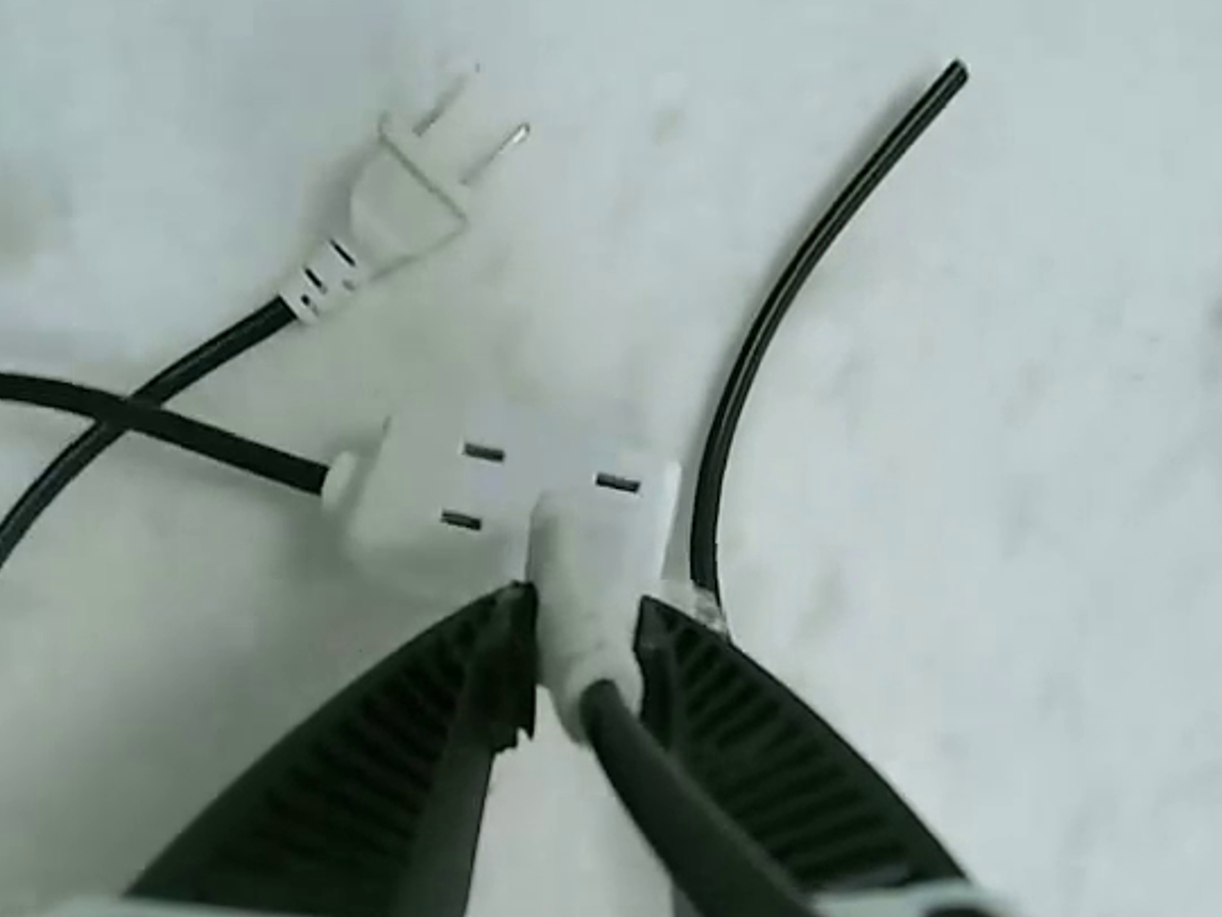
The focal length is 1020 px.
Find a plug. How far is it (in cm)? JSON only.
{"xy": [417, 182], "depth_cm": 18.3}
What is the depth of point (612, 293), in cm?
18.2
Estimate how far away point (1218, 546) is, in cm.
17.2
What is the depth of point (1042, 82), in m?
0.186
